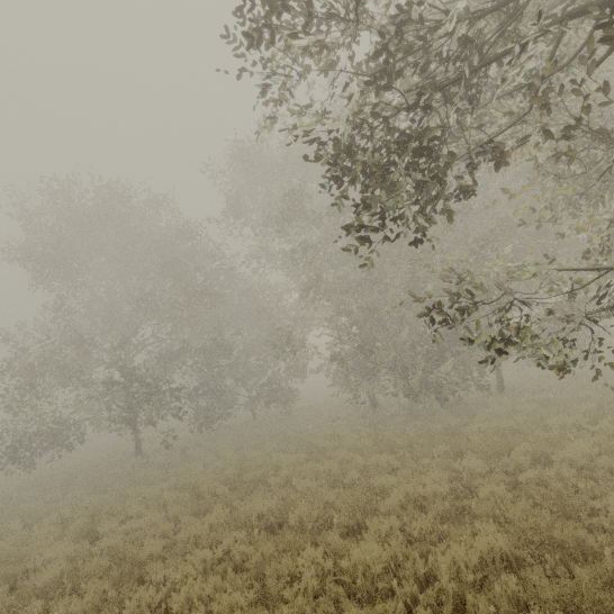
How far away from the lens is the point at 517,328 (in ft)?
17.8

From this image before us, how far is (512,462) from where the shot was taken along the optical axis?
8.32 meters

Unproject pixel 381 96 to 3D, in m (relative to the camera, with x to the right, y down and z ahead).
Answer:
(1.16, -3.28, 5.41)

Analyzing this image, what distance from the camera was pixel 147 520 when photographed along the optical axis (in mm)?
9425

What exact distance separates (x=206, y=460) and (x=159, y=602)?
10746mm

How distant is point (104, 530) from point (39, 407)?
9.71 metres

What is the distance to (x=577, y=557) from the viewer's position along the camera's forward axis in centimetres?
506

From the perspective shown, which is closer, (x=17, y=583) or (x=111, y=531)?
(x=17, y=583)

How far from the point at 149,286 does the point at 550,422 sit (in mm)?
20844

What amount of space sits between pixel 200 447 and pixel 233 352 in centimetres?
544

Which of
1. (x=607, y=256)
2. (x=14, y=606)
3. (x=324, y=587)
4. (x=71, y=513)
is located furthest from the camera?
(x=71, y=513)

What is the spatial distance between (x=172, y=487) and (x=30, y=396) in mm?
9965

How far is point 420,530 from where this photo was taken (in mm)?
6721

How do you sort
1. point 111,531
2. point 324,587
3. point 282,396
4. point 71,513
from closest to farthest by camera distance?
1. point 324,587
2. point 111,531
3. point 71,513
4. point 282,396

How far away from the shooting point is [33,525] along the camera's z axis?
42.2 ft

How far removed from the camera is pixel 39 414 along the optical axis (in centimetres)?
1756

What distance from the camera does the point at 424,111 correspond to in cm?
416

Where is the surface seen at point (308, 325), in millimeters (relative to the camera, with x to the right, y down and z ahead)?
(100, 1119, 23233)

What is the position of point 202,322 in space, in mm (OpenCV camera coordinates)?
(-7195, 970, 24921)

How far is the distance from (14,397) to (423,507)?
59.4ft

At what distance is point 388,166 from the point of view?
4.41 metres

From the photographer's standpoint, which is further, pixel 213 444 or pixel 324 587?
pixel 213 444

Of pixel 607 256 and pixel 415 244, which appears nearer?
pixel 415 244
